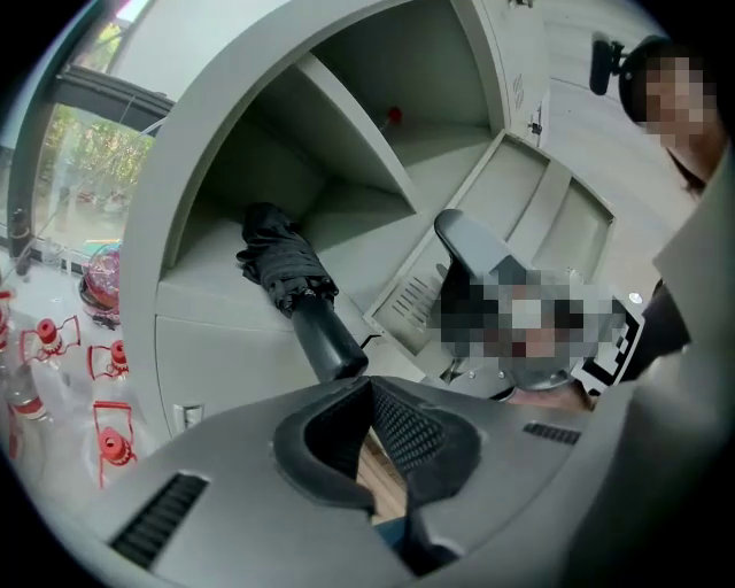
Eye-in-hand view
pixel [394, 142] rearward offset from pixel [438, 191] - 9.5 cm
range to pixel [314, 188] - 45.8 cm
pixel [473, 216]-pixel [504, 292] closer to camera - pixel [504, 292]
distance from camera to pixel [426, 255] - 25.0 cm
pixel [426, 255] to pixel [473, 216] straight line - 9.7 cm
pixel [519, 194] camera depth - 19.6 cm
